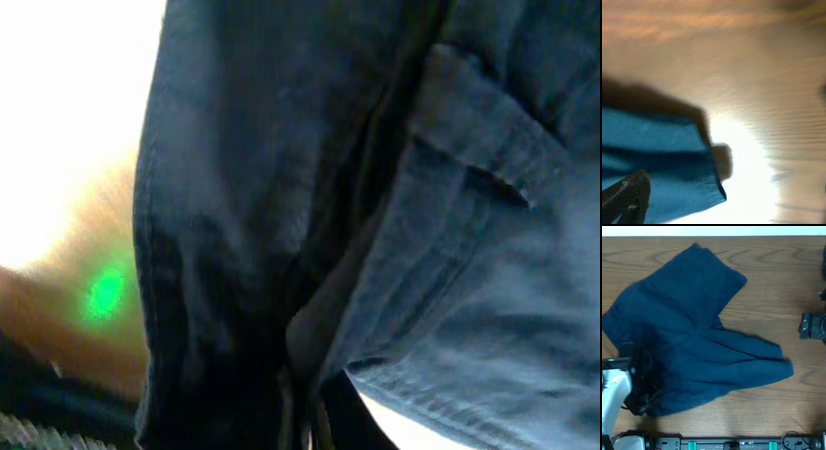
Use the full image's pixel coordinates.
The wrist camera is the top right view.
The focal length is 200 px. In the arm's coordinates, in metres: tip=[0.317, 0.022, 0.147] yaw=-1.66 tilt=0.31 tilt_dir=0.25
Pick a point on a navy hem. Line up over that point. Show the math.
Navy hem: pixel (621, 149)
Going straight down, the gripper lands at: (750, 122)
Offset right in the image ≈ -0.170 m
Offset up in the image ≈ -0.039 m
Image right, in the arm's axes = (cos(yaw), sin(yaw)) = (cos(-1.66), sin(-1.66)) = (-0.089, -0.996)
Image up, in the arm's axes = (-sin(yaw), cos(yaw)) = (0.996, -0.089)
Move = offset right × image right + offset up × image up = -0.170 × (-0.089, -0.996) + (-0.039) × (0.996, -0.089) = (-0.024, 0.173) m
New position = tip + move = (0.317, 0.022) + (-0.024, 0.173) = (0.293, 0.195) m
Distance to move = √((-0.024)² + 0.173²) = 0.175 m
Lined up before moving (within 0.02 m)? 0.175 ≥ 0.02, so no
